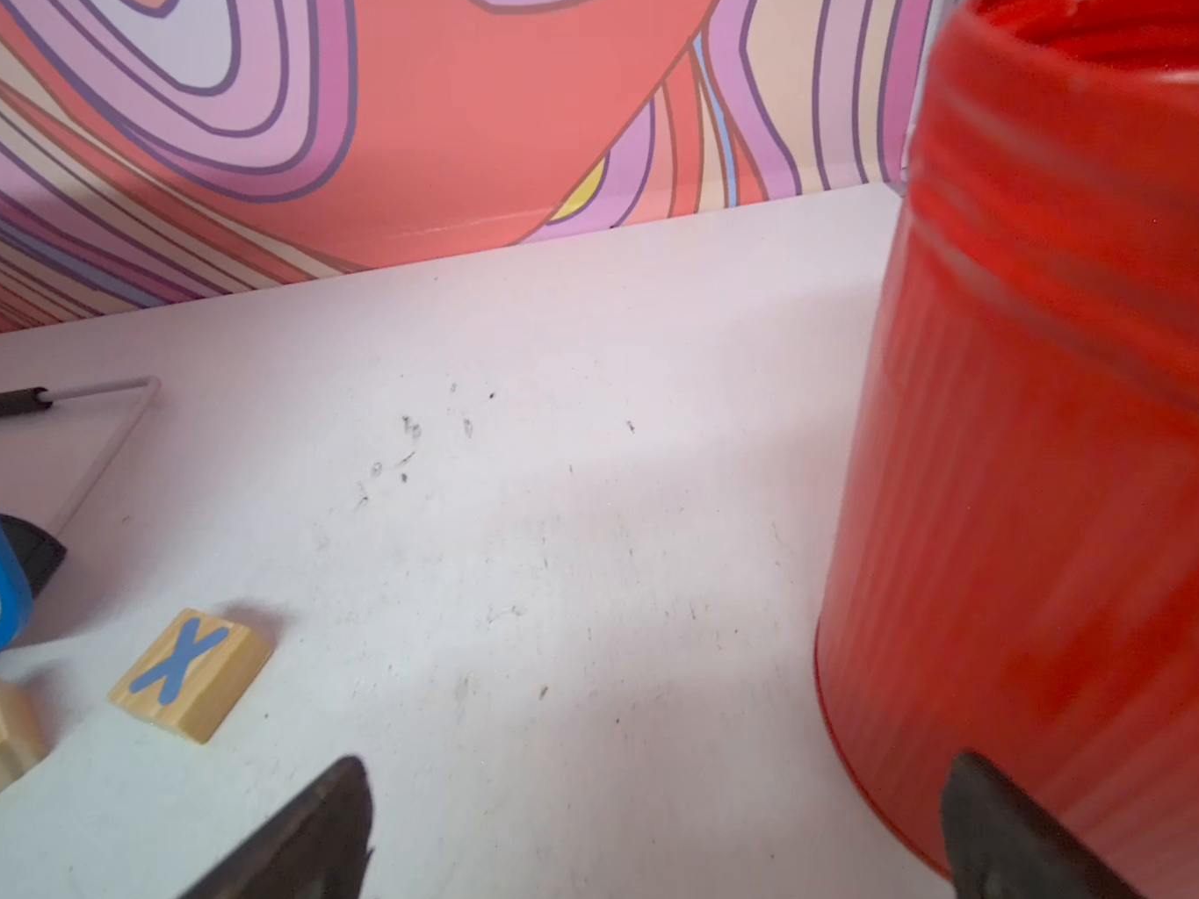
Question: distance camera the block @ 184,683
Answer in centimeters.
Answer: About 17.9 cm.

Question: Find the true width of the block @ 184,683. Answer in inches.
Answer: About 1.3 in.

